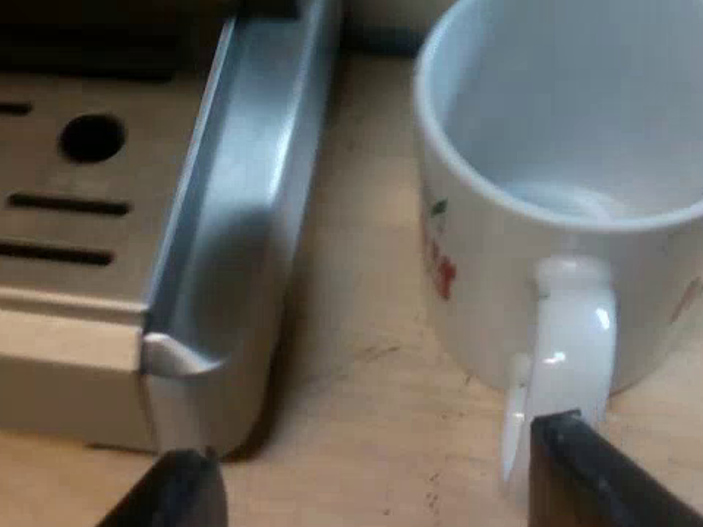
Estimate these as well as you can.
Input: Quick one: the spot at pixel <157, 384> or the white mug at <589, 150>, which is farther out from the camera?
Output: The white mug at <589, 150>
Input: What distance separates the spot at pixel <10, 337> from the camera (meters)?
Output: Approx. 0.225 m
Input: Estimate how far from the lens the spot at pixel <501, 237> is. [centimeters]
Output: Approx. 19.9 cm
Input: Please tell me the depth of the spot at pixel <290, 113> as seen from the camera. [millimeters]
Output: Approx. 265 mm
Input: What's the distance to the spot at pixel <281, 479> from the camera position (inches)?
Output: Approx. 10.2 in
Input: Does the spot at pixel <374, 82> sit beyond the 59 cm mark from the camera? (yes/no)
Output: No
